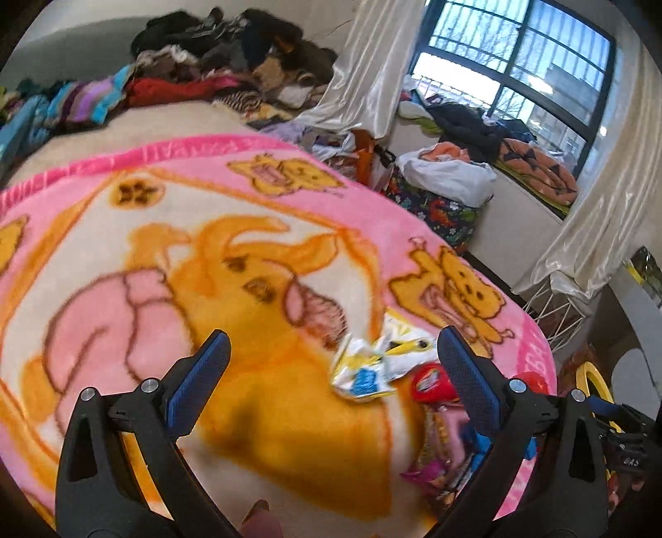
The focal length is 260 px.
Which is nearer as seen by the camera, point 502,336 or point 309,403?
point 309,403

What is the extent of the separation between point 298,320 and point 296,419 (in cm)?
8.2

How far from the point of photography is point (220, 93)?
109.5cm

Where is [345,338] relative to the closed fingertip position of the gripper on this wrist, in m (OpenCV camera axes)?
(0.011, 0.024, 0.063)

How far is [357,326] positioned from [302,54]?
63.19 inches

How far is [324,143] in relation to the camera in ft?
3.902

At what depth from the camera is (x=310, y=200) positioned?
39.7 centimetres

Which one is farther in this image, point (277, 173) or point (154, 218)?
point (277, 173)

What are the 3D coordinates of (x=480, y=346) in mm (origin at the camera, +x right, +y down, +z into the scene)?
(181, 101, 259)

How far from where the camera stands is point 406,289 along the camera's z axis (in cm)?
28.9

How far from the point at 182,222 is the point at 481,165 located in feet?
4.477

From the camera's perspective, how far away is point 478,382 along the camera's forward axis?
0.228 feet

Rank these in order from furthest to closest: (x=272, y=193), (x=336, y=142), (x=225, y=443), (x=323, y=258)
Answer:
(x=336, y=142) → (x=272, y=193) → (x=323, y=258) → (x=225, y=443)

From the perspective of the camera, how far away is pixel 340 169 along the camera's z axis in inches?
49.79

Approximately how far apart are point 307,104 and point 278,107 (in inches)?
7.44

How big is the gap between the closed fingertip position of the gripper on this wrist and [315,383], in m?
0.059

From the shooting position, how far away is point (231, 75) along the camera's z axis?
104.8 cm

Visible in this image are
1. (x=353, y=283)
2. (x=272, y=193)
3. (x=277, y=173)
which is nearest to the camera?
(x=353, y=283)

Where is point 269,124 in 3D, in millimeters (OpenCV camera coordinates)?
(-346, -781, 1259)

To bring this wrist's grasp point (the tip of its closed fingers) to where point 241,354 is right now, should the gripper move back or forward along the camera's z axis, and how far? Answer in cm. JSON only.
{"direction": "forward", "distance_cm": 3.3}

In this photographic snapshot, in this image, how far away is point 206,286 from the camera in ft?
0.675

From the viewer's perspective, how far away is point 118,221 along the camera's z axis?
0.735ft

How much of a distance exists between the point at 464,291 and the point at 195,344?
336 mm

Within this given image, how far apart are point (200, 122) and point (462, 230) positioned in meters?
1.180

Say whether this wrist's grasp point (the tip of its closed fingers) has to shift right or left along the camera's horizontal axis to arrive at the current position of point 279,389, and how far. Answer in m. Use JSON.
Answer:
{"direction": "left", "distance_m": 0.034}

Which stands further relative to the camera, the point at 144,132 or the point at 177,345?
the point at 144,132

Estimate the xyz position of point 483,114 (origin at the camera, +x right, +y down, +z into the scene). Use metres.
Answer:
(1.063, -1.038, 1.324)
